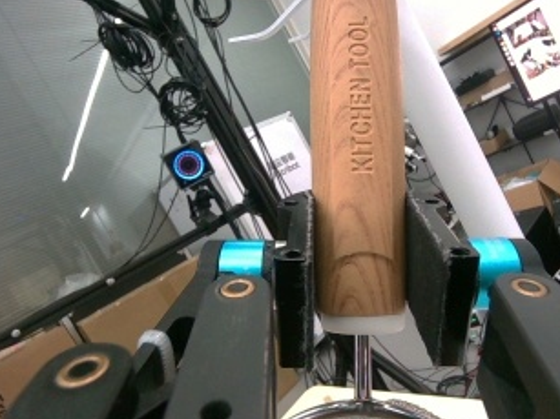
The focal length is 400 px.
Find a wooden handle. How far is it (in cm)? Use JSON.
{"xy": [356, 157], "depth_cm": 10.1}
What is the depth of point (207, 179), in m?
1.323
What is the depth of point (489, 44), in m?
2.718
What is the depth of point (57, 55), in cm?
259.0
